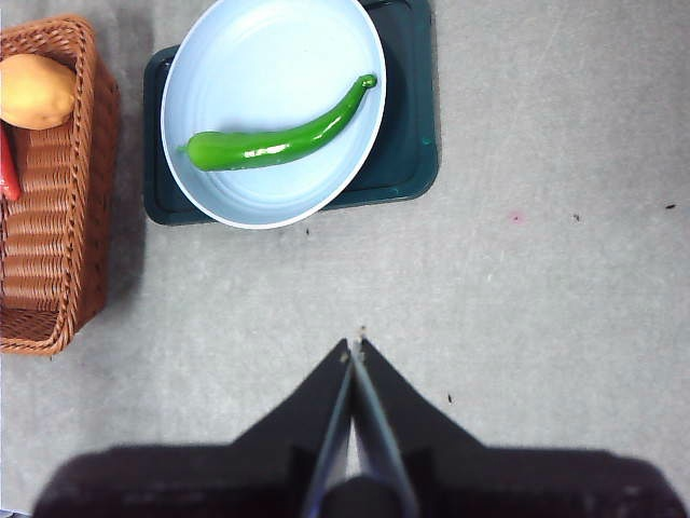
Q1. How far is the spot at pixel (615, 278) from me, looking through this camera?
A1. about 0.310 m

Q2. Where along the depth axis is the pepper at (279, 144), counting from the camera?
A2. about 0.367 m

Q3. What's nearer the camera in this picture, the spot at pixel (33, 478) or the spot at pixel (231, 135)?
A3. the spot at pixel (231, 135)

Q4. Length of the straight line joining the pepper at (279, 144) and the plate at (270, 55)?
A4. about 0.090 m

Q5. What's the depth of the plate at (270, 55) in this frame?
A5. about 0.403 m

